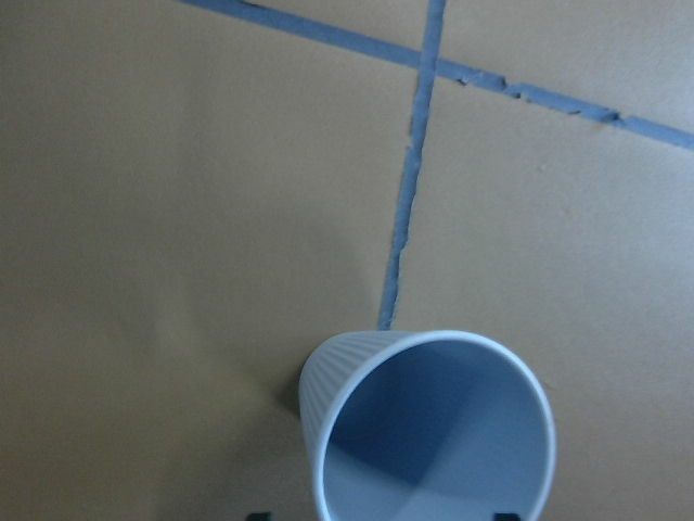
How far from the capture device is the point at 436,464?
218mm

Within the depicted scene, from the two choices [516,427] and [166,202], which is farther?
[166,202]

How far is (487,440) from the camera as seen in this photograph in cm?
19.8

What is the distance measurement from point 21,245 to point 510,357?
8.32 inches

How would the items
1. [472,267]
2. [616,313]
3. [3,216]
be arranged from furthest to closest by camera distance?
[616,313], [472,267], [3,216]

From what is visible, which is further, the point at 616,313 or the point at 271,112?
the point at 616,313

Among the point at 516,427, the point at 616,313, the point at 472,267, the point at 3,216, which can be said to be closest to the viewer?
the point at 516,427

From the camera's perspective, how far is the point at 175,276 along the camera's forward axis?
241 mm

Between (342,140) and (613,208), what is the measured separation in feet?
0.57

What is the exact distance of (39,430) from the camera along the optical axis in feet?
0.74

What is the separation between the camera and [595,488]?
12.08 inches

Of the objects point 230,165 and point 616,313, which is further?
point 616,313

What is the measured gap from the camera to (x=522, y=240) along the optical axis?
0.959 feet

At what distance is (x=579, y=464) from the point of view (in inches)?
11.95

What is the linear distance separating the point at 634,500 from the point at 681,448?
4.7 cm

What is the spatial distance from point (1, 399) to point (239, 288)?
0.11 m

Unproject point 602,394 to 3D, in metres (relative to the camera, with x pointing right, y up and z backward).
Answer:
(0.156, -0.080, -0.308)

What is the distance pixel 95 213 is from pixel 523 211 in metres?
0.23

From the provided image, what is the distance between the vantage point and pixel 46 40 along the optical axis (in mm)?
226

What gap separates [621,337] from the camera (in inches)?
12.26

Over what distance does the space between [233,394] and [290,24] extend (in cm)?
18.8

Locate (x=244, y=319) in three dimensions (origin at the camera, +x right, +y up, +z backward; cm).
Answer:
(-5.1, -2.8, -25.0)

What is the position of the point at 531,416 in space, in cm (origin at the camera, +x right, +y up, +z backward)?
(6.6, -5.4, -18.0)
